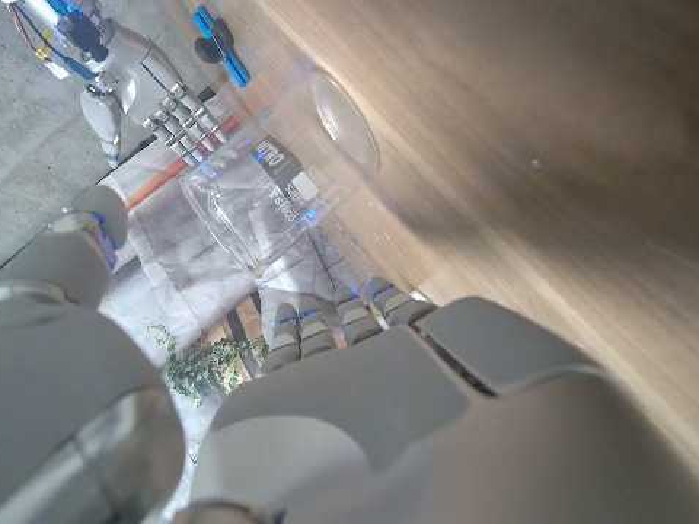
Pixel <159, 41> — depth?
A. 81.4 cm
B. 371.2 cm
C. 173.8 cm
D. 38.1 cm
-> A.
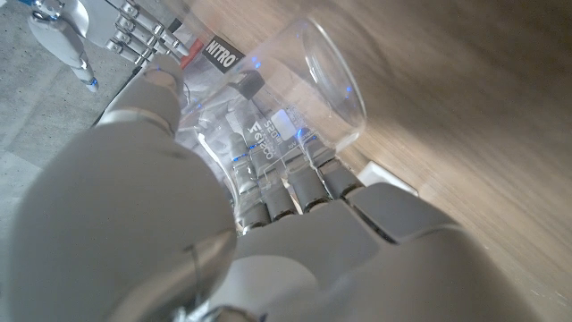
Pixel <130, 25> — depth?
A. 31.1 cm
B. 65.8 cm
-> A.
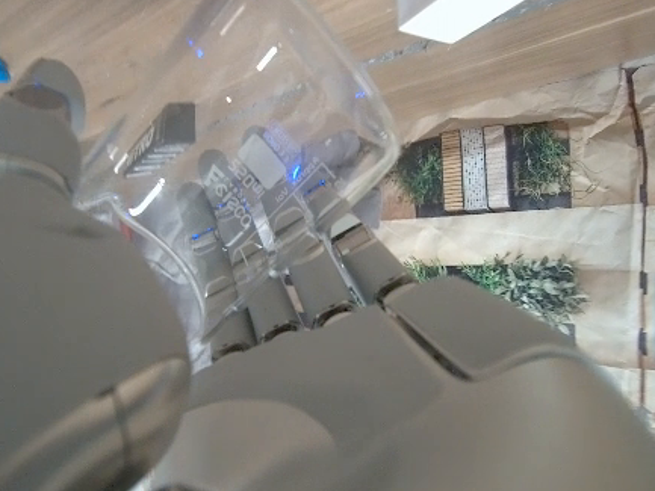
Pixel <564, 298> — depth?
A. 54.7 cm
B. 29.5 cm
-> A.
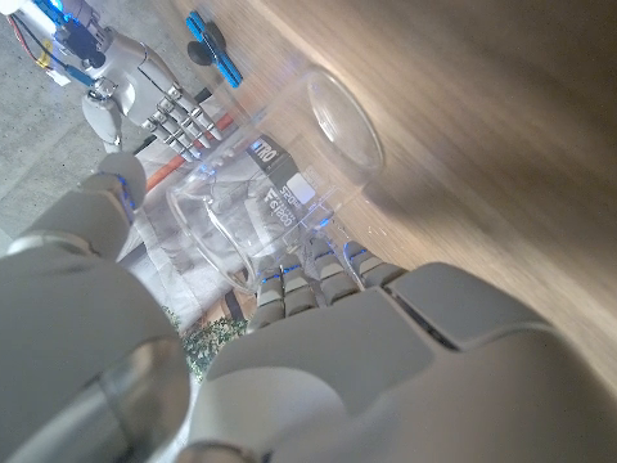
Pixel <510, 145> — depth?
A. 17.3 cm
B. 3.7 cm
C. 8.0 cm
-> C.
